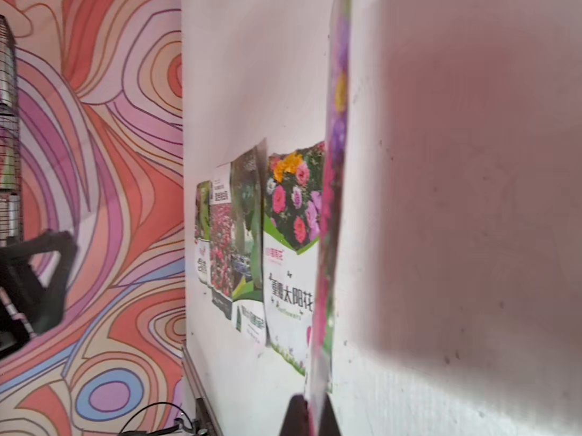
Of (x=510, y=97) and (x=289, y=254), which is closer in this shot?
(x=510, y=97)

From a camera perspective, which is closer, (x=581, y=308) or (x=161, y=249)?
(x=581, y=308)

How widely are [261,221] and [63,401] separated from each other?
0.669 meters

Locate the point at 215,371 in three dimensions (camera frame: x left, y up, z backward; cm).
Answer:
(10.8, -20.7, -53.1)

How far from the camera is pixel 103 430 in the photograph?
771mm

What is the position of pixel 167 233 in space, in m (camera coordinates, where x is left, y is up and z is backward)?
(0.264, -0.031, -0.794)

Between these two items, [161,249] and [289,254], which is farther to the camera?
[161,249]

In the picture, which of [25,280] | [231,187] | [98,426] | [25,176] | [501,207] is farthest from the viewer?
[98,426]

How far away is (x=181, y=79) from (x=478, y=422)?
807 millimetres

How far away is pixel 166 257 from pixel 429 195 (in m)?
0.731

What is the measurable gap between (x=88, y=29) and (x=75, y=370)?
2.055 feet

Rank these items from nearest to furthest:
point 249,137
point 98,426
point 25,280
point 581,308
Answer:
1. point 581,308
2. point 25,280
3. point 249,137
4. point 98,426

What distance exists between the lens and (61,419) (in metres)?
0.741

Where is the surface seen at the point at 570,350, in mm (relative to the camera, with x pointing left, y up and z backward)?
(-82, -36, -101)

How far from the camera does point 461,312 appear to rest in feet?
0.446

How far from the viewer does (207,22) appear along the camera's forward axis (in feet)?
1.718

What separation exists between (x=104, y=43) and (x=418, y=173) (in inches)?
30.60

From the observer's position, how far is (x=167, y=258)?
0.797 meters

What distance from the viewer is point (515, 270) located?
0.115 metres

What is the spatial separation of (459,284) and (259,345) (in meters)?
0.248

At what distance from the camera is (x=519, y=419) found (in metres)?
0.116

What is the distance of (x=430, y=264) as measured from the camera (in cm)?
14.9

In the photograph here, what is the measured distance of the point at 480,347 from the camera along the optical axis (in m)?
0.129
